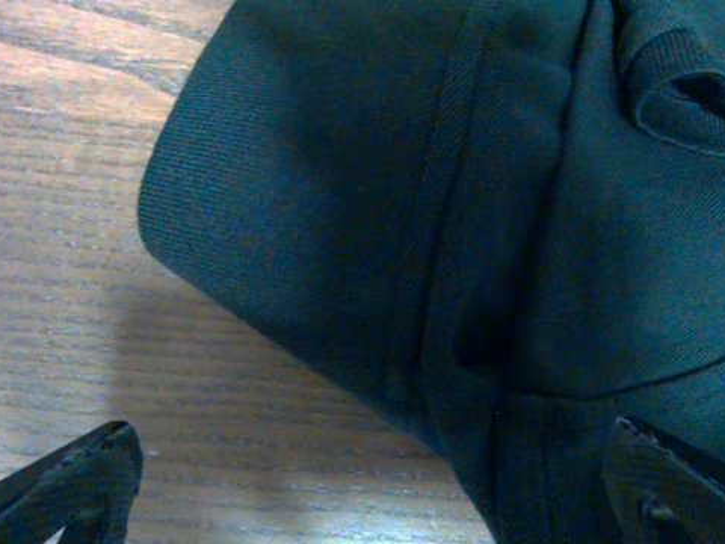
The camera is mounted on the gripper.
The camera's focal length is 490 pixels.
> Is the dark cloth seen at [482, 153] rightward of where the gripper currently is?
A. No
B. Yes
B
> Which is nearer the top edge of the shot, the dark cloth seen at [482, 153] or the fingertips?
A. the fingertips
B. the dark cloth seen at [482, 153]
B
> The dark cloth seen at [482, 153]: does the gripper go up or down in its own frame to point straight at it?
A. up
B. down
A
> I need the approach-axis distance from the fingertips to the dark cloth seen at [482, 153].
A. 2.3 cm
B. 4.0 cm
B
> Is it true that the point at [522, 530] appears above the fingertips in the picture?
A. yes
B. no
B
